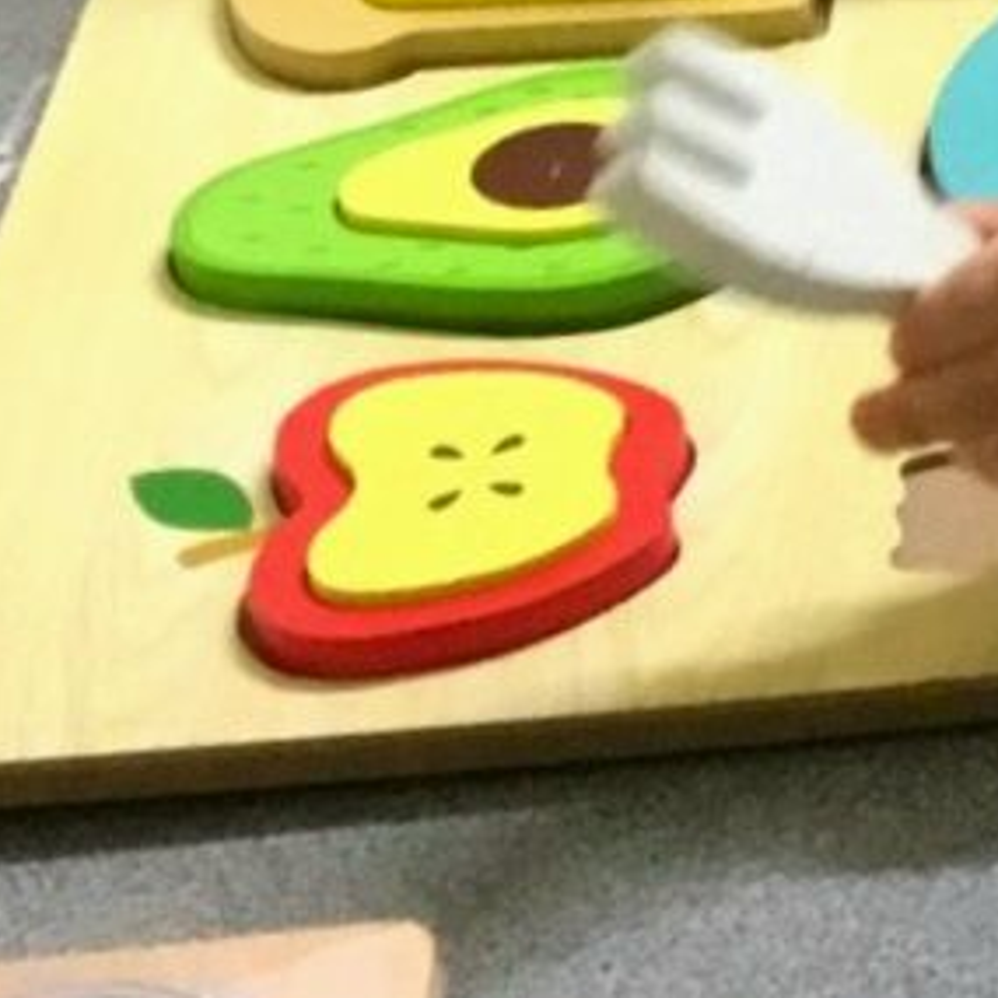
Q: real length of the apple slice puzzle piece near column 453, row 516?
A: 207 millimetres B: 109 millimetres
A: B
Q: To pick up the white plastic fork, how wide is it across?
A: 90 millimetres B: 41 millimetres
A: B
Q: Work out how far the white plastic fork is from the camera's viewpoint.
A: 484 millimetres B: 1020 millimetres
A: B
Q: Estimate, in the real 3D scene, the distance from the apple slice puzzle piece near column 453, row 516 to the white plastic fork near column 768, row 183.
A: 101 millimetres B: 62 millimetres
A: A
